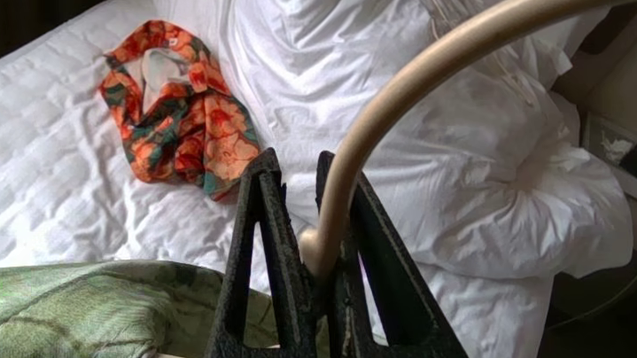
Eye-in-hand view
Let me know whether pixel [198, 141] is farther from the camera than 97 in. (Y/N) N
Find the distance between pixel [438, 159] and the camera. 102.6 cm
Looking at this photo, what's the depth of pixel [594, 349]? 203.9 cm
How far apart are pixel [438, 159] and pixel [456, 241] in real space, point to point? 15.9 cm
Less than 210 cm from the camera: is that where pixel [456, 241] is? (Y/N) Y
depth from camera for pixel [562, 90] 177.3 cm
